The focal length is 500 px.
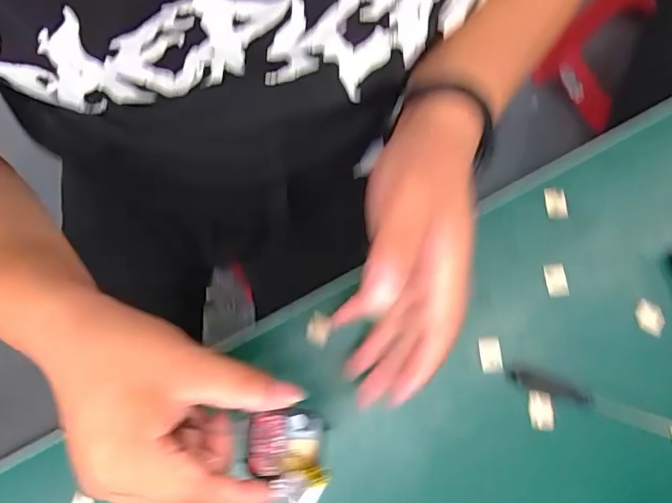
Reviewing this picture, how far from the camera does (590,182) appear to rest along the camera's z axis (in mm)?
399

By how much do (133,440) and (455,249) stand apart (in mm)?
187

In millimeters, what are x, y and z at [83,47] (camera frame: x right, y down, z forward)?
(-135, -109, 265)

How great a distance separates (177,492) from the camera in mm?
231

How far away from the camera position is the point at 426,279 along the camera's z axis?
27.7 cm

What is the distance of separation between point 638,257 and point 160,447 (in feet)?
1.194

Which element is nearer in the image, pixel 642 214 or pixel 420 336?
pixel 420 336

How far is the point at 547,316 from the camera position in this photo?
374mm

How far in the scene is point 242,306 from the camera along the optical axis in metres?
1.110

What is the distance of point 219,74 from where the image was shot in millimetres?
324

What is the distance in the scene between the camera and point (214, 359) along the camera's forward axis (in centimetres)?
26.2

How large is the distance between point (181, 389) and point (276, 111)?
21.4 centimetres

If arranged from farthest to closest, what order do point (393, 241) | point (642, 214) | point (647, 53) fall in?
point (647, 53) → point (642, 214) → point (393, 241)

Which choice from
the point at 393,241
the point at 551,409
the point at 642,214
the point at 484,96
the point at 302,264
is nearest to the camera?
the point at 393,241

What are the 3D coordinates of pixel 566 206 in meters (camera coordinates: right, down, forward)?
(0.182, -0.036, 0.392)

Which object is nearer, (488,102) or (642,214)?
(488,102)

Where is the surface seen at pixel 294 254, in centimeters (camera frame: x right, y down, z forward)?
(-4.2, 0.3, 50.8)

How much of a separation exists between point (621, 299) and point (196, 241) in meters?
0.424

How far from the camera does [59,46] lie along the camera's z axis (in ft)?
0.863

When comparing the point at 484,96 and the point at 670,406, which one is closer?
the point at 484,96

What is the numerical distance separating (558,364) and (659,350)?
0.077 meters

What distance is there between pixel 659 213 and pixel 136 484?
41.2 centimetres

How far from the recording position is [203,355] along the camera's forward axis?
26.1 centimetres
